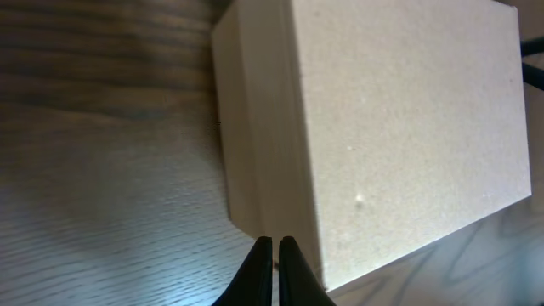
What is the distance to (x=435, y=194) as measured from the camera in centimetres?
13.8

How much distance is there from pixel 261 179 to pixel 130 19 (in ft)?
0.417

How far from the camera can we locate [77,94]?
0.500 ft

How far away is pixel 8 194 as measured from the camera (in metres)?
0.138

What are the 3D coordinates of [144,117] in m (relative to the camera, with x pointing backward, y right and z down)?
(-0.169, -0.080, -0.022)

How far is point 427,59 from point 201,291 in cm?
19.5

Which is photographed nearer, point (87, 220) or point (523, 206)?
point (87, 220)

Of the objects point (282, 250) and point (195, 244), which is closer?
point (282, 250)

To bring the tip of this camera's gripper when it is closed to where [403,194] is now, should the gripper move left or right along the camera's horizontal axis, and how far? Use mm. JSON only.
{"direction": "right", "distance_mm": 60}

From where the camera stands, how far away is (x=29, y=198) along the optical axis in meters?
0.142

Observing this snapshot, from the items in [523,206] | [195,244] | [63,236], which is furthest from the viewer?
[523,206]

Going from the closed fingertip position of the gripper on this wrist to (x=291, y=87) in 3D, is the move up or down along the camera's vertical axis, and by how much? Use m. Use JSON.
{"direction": "up", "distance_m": 0.059}

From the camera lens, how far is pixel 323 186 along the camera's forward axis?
10.2cm

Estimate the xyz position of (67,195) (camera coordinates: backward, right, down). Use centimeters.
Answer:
(-15.0, -11.4, 2.3)

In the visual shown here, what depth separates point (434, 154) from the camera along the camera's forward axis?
0.137m

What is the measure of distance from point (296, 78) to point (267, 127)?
0.031m

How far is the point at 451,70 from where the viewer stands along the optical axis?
14.9 cm

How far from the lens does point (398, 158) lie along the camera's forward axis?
12.4 centimetres

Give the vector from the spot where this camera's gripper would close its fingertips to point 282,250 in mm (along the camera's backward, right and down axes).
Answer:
(14, 3, -5)

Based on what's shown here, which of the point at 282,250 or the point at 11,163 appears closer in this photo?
the point at 282,250

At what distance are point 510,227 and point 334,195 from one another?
0.457 meters

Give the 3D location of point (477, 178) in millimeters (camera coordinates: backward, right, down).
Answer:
(-156, 116, 15)

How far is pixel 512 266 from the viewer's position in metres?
0.410

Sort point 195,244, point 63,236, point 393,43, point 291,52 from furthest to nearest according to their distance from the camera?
1. point 195,244
2. point 63,236
3. point 393,43
4. point 291,52

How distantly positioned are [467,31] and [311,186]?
0.142 m

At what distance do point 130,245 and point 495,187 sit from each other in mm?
224

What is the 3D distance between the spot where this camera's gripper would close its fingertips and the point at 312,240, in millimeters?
17
